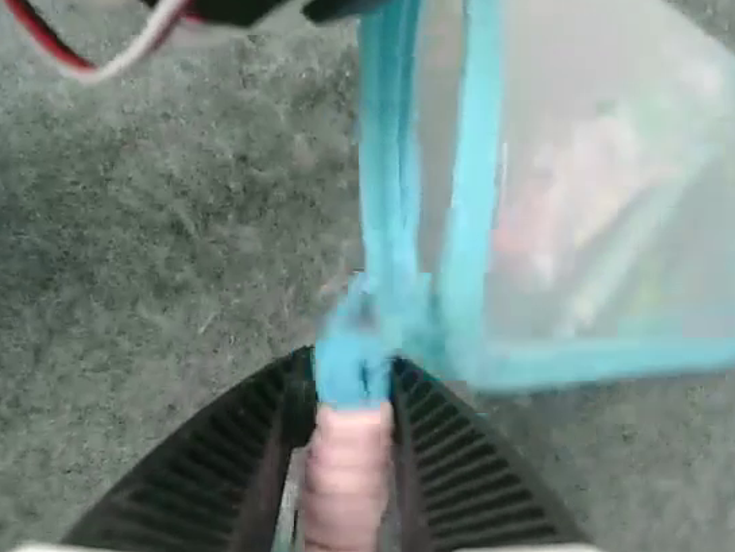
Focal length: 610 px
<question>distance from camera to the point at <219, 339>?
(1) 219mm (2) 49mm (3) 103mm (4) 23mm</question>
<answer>1</answer>
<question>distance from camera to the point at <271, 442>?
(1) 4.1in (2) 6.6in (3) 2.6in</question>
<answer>1</answer>
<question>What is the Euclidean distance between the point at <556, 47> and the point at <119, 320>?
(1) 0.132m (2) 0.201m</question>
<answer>2</answer>
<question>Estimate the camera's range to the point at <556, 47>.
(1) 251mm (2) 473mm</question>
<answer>1</answer>
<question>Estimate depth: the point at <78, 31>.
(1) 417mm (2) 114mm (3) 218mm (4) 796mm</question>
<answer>3</answer>
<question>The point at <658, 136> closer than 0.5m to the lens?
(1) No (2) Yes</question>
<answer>2</answer>
